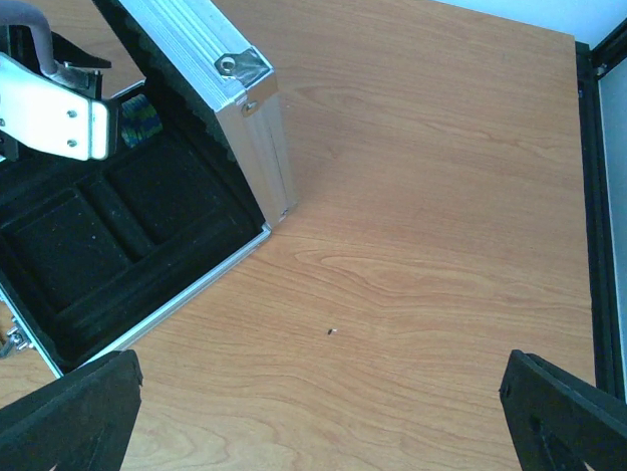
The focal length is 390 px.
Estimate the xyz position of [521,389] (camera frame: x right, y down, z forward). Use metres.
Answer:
(0.046, 0.034, 0.086)

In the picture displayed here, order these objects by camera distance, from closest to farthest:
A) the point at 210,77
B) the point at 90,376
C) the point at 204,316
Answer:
the point at 90,376, the point at 210,77, the point at 204,316

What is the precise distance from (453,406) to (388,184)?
229 mm

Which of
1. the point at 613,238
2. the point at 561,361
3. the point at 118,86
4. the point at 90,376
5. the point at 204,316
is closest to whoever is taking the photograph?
the point at 90,376

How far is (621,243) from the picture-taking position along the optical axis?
482 mm

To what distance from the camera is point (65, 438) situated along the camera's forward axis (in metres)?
0.070

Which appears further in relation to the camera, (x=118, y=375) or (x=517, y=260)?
(x=517, y=260)

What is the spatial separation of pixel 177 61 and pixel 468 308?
346mm

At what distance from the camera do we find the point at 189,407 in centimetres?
33.6

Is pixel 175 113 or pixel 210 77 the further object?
pixel 175 113

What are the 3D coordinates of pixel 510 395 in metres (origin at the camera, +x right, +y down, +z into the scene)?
(0.046, 0.037, 0.091)

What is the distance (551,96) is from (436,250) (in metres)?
0.273

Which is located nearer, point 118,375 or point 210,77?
point 118,375

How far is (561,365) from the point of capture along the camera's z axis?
0.386m

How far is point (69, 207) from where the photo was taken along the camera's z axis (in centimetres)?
36.4

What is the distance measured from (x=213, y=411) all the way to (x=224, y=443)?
2.7 centimetres

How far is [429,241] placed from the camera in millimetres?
411

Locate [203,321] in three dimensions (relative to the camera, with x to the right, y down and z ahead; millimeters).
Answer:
(-101, 79, 359)

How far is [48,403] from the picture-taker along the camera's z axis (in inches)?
2.62

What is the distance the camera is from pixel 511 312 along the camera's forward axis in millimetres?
397

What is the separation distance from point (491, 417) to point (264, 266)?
25.5 centimetres

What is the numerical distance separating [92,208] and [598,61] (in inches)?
26.78

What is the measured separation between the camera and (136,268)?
1.157 feet
